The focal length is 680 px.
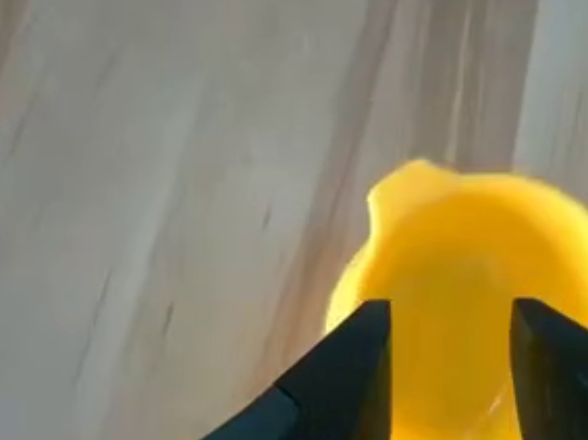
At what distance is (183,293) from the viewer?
0.165 metres

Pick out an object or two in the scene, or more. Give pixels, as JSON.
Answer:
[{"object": "cup", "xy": [487, 254]}]

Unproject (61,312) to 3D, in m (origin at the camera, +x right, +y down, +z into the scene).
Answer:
(-0.051, 0.021, 0.160)

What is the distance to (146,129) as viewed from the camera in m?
0.171

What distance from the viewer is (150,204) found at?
0.551ft

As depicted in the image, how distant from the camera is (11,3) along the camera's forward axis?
0.559 ft

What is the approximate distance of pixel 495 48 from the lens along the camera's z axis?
196 mm

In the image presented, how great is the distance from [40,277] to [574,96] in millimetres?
156

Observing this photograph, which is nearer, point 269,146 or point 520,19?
point 269,146

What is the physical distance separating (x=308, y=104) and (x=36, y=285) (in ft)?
0.258

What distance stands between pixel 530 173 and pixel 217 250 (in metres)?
0.093

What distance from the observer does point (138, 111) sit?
171 mm

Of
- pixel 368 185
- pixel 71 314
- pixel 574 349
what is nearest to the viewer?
pixel 574 349

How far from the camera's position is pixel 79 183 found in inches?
6.53

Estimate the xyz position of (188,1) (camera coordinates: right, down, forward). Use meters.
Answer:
(-0.027, -0.057, 0.179)

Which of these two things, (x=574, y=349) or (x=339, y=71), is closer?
(x=574, y=349)

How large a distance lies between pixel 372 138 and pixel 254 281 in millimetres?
50

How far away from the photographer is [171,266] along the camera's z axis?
0.166m
